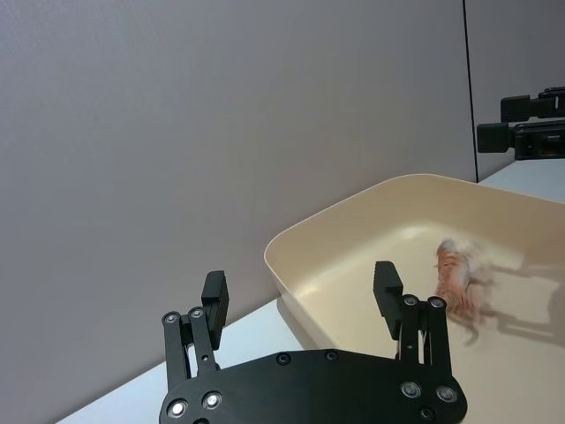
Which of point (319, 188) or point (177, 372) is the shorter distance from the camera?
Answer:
point (177, 372)
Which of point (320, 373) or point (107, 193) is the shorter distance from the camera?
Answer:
point (320, 373)
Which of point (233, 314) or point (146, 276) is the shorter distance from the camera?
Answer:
point (146, 276)
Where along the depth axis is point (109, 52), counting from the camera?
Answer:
28.8cm
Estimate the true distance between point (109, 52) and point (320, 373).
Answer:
29.8cm
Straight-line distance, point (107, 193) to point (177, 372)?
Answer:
23.1cm
